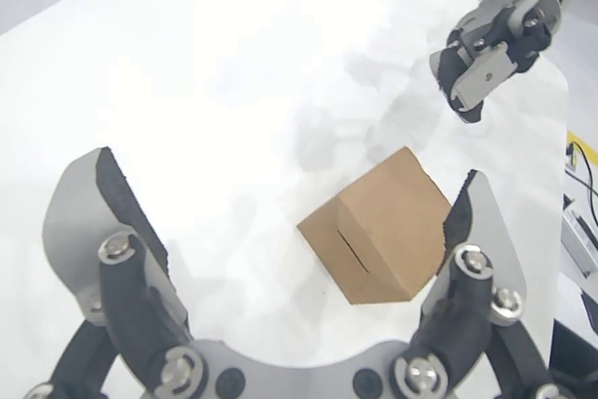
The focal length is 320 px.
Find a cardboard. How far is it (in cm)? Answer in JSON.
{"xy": [378, 240], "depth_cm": 20.8}
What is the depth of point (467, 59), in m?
0.248
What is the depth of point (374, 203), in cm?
21.8
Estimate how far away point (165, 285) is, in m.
0.084
